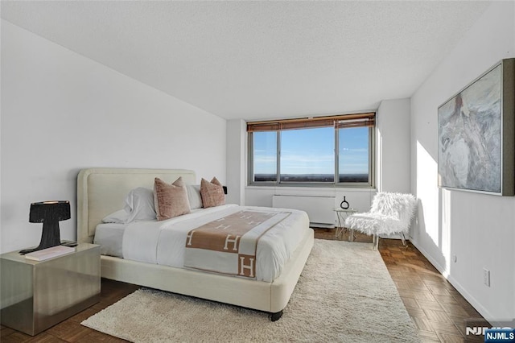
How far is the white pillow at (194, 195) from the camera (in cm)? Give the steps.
Edge pixels: (192, 184), (196, 209)
True size ~ 37.2 cm
Size in pixels = sqrt((196 - 192)**2 + (209 - 184)**2) = 25 px
Focal length ~ 240 px
Distance = focal length * true size / size in pixels = 240 * 37.2 / 25 = 357.1 cm
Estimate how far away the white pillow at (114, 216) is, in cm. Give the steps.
Edge pixels: (102, 219), (127, 219)
True size ~ 28.7 cm
Size in pixels = 127 - 102 = 25 px
Distance = focal length * true size / size in pixels = 240 * 28.7 / 25 = 275.5 cm
